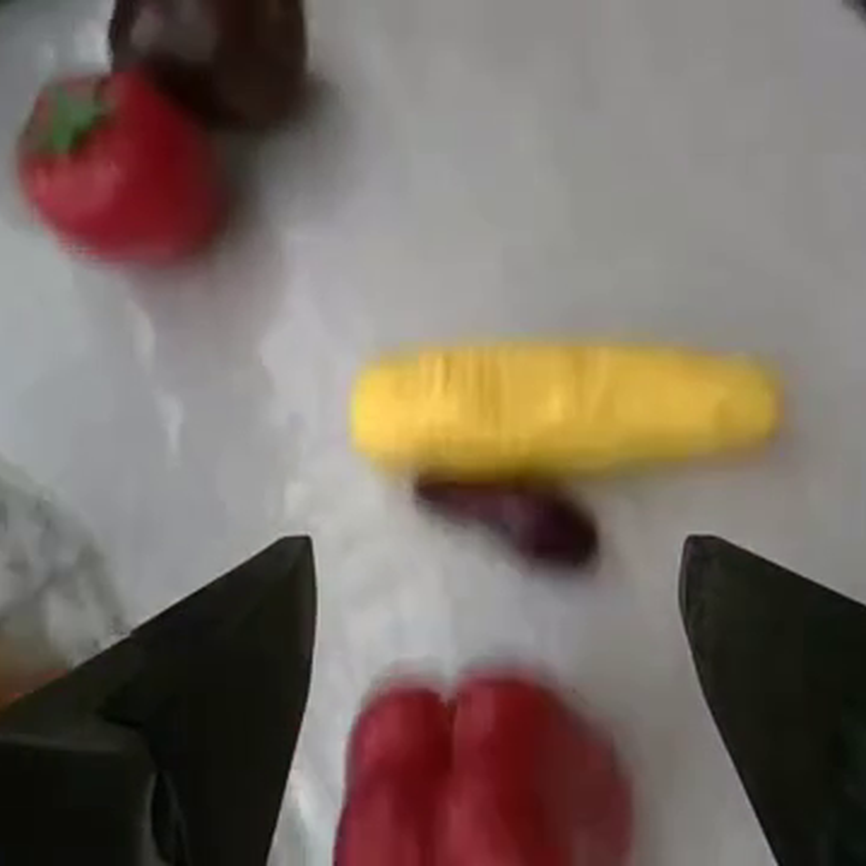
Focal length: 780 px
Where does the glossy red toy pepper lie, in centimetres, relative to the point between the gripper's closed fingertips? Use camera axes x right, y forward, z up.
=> (0.0, 3.2, -4.2)
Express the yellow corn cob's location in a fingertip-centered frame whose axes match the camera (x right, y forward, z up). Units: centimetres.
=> (2.7, 9.9, 2.8)
